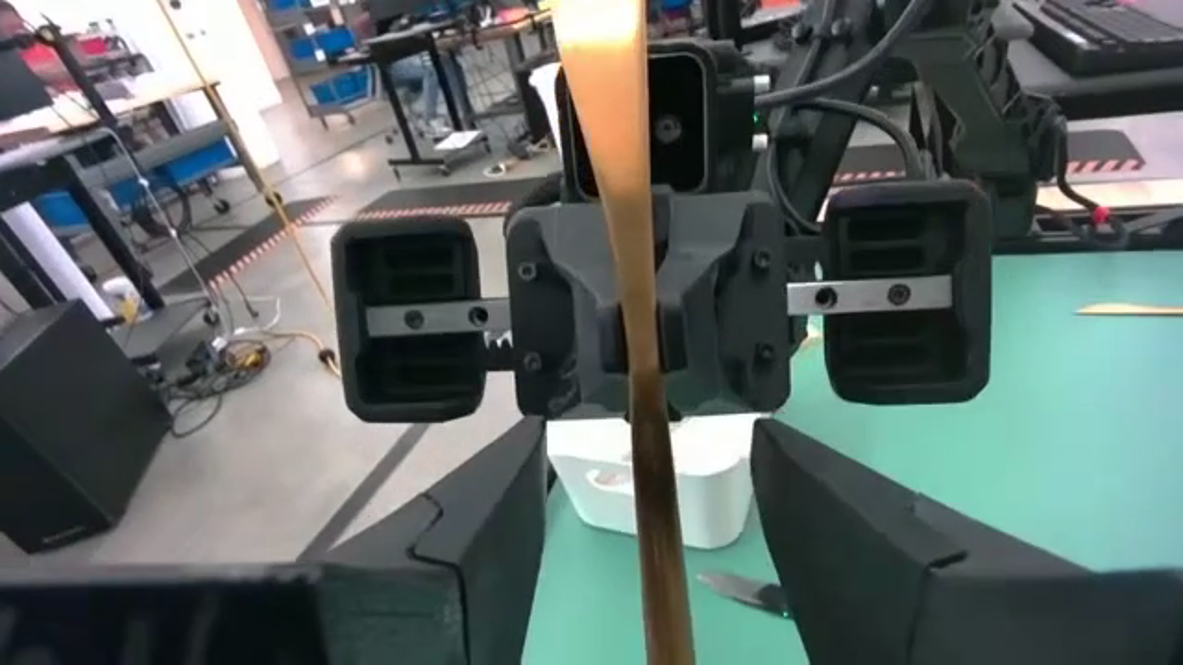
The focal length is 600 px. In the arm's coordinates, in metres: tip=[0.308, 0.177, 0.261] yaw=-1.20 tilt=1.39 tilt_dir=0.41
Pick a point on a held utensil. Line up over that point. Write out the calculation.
Held utensil: pixel (629, 316)
Where the gripper would land: (652, 442)
Gap right in the picture ≈ 0.001 m
Gap up in the picture ≈ 0.001 m
Picture right, in the arm's axes = (cos(yaw), sin(yaw)) = (cos(-1.20), sin(-1.20)) = (0.362, -0.932)
Picture up, in the arm's axes = (-sin(yaw), cos(yaw)) = (0.932, 0.362)
Move = gap right × picture right + gap up × picture up = 0.001 × (0.362, -0.932) + 0.001 × (0.932, 0.362) = (0.001, -0.001) m
New position = tip + move = (0.308, 0.177) + (0.001, -0.001) = (0.309, 0.176) m
Length of the move = √(0.001² + (-0.001)²) = 0.001 m
Lined up to begin with (within 0.02 m)? 0.001 < 0.02, so yes
